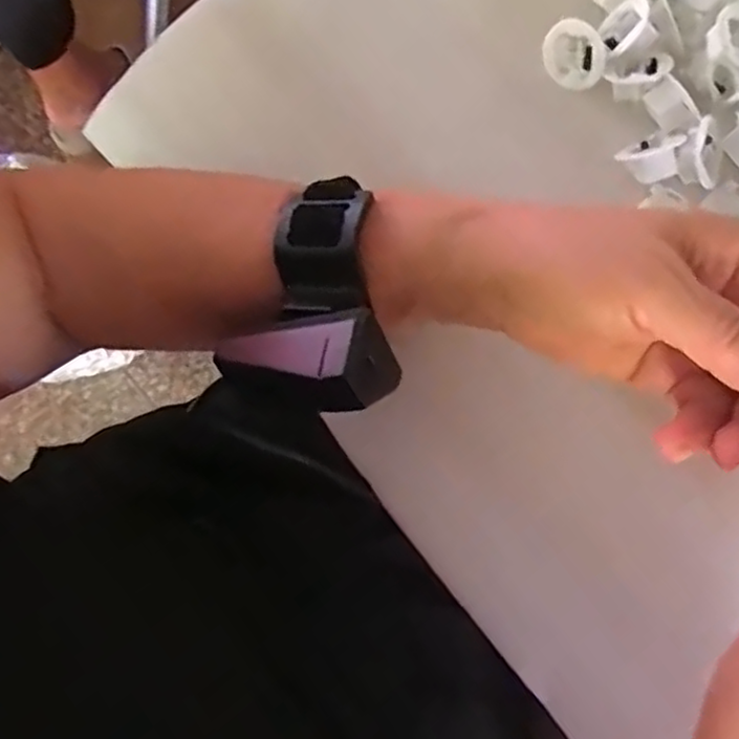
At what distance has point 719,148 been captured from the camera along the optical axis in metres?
0.32

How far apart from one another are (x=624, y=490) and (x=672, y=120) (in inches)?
6.91

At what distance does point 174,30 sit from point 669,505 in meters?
0.33

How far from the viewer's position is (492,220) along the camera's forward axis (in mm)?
250

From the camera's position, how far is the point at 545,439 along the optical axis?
0.33 m

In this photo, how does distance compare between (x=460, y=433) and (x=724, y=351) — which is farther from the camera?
(x=460, y=433)

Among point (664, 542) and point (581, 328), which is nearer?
point (581, 328)

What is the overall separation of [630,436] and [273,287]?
0.18m

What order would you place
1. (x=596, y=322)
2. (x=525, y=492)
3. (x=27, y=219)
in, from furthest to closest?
(x=525, y=492), (x=27, y=219), (x=596, y=322)

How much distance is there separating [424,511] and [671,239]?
172mm

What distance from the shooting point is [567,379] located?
0.33m

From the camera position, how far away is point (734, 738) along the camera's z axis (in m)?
0.18

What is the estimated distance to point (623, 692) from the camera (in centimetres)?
29.3

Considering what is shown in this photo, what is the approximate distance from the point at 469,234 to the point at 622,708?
0.21 metres

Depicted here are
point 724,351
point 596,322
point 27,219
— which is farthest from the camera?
point 27,219

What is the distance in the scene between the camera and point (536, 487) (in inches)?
12.93

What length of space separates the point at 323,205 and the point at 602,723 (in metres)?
0.24

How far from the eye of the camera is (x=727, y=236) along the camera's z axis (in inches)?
8.66

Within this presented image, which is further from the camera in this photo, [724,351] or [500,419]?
[500,419]

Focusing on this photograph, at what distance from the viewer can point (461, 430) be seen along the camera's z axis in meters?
0.33

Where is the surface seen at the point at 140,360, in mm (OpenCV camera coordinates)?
(-338, -15, 1083)

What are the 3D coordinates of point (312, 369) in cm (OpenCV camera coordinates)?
(-1.9, 0.0, 24.7)

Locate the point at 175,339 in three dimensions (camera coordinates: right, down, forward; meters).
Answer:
(-0.084, -0.014, 0.315)
